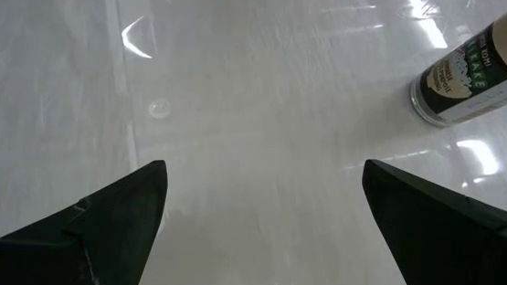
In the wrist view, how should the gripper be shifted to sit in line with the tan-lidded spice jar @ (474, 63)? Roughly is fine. I'd say 6 inches right and 1 inch up.
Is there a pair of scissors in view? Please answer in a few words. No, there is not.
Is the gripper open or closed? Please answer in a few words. It is open.
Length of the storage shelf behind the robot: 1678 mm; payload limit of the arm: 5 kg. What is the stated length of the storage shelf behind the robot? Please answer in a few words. 1678 mm
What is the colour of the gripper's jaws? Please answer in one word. Black
